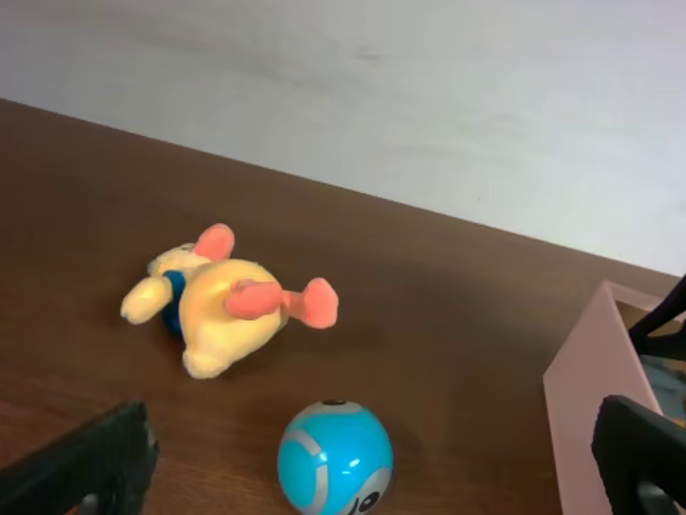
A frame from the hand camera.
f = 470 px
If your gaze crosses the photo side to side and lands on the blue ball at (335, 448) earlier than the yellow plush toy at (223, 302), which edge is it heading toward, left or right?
left

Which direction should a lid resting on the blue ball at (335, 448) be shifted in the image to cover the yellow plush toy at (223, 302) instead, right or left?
left

